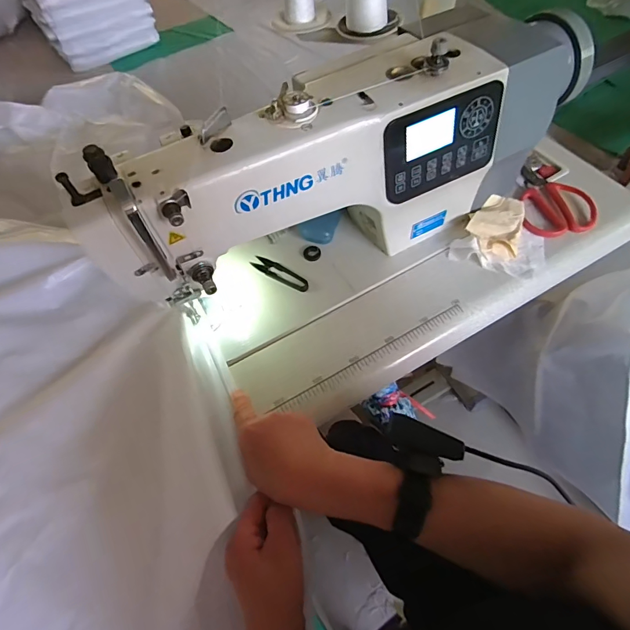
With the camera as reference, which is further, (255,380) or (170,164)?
(255,380)

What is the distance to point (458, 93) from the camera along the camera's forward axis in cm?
40.2

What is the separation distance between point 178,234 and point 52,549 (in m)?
0.33

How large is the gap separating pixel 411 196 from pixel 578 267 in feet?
0.91

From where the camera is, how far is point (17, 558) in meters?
0.42

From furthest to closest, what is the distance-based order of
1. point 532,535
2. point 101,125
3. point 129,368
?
point 101,125
point 129,368
point 532,535

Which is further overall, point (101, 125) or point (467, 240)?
point (101, 125)

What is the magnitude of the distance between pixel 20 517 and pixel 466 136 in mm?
608

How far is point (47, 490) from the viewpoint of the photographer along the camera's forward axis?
0.43m

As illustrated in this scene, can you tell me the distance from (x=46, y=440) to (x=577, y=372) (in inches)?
32.62

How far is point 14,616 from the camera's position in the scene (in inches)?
16.07

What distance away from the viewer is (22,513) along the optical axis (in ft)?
1.40

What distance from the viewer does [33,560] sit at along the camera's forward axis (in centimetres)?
41.9

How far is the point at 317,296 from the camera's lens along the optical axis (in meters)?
0.56

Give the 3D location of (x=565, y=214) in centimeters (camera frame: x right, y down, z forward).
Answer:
(36.5, -14.8, 58.3)

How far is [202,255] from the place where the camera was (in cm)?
42.7

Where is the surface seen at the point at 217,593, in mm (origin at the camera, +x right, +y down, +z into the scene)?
(-89, 252, 399)

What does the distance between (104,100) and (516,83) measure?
1.72m

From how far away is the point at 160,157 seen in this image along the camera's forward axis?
1.252 ft

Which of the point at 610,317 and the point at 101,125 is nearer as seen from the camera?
the point at 610,317

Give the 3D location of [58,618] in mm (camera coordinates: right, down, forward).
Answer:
(-238, 281, 412)

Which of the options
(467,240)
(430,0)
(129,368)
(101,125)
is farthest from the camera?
(101,125)

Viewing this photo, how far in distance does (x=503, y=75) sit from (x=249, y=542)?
52.3cm
